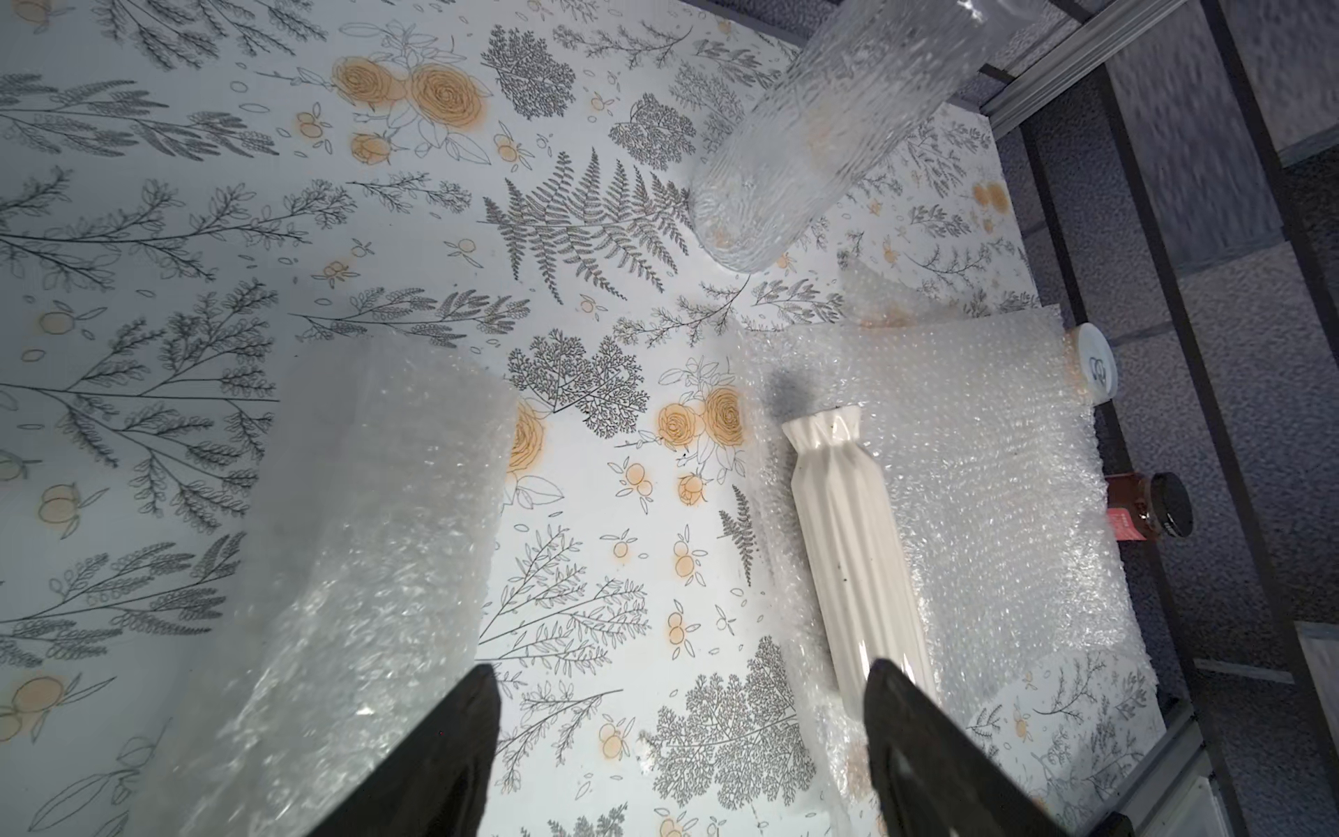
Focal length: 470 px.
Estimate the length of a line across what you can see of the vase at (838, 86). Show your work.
Real span ≈ 6.7 cm
Edge pixels: (804, 49), (894, 145)
Span in pixels = √((894 - 804)² + (145 - 49)²) = 132 px
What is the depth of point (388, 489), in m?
0.162
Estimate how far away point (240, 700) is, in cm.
13.8
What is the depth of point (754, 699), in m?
0.292
